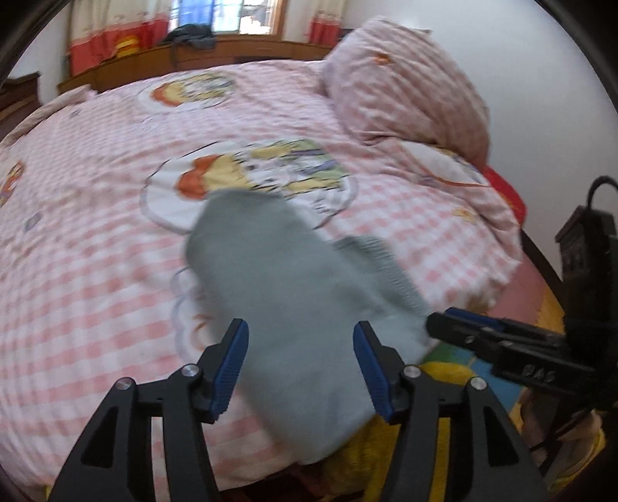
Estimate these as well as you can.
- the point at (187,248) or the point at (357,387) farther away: point at (187,248)
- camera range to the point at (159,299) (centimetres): 19.4
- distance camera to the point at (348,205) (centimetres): 31.1
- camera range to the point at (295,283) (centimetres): 18.0
